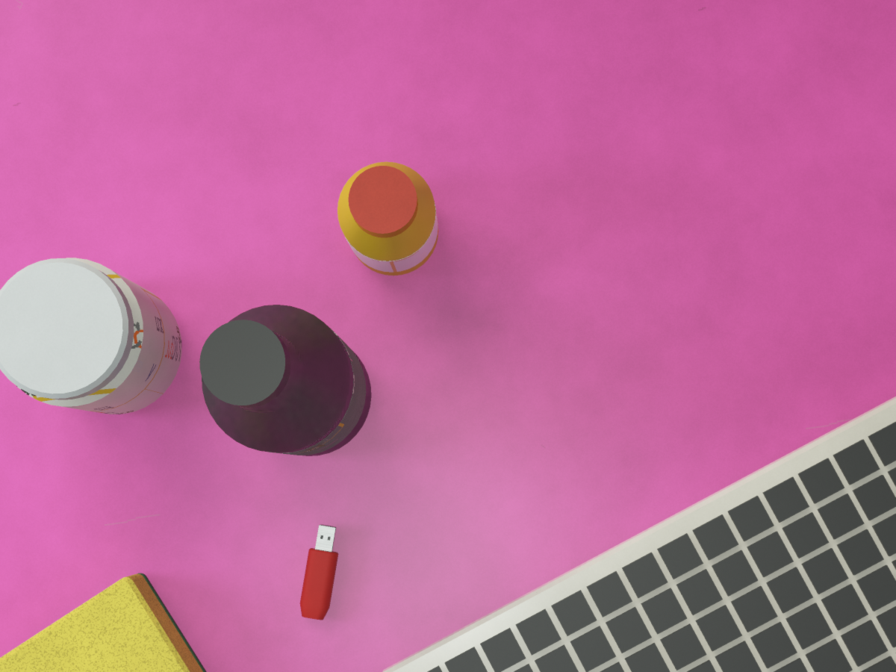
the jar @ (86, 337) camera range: 0.686 m
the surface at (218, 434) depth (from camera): 0.801 m
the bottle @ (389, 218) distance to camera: 0.714 m
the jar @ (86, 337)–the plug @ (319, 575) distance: 0.174 m
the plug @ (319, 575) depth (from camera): 0.782 m
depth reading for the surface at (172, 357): 0.776 m
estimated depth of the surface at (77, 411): 0.803 m
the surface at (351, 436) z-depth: 0.782 m
